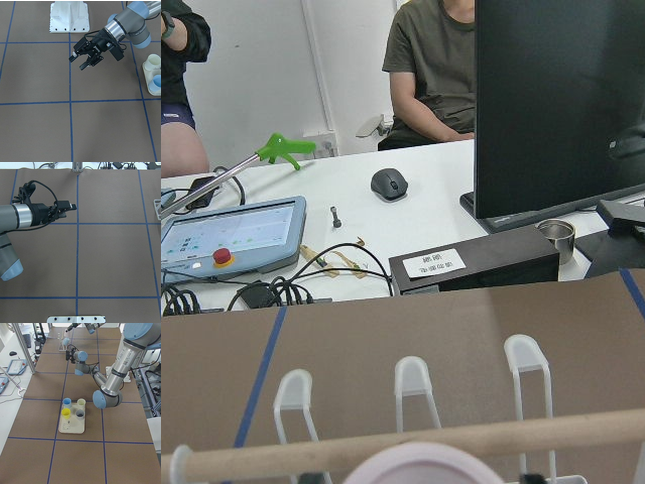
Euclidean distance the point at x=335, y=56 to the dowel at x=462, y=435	2.292 m
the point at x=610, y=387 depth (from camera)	0.422 m
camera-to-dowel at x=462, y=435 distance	0.208 m
